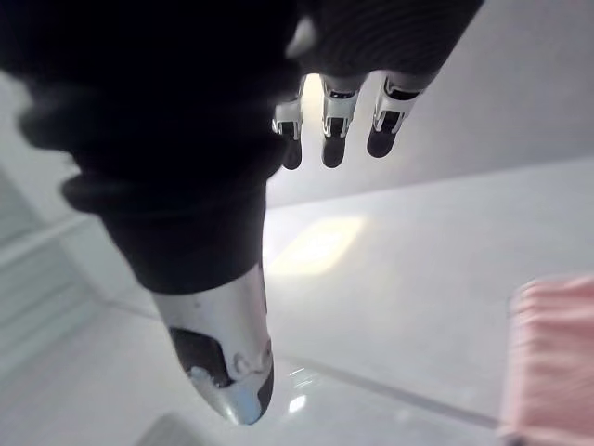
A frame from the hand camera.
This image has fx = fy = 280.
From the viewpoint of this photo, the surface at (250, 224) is 6.5 cm away.
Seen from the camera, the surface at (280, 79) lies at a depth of 5.1 cm.
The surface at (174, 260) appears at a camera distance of 6.1 cm.
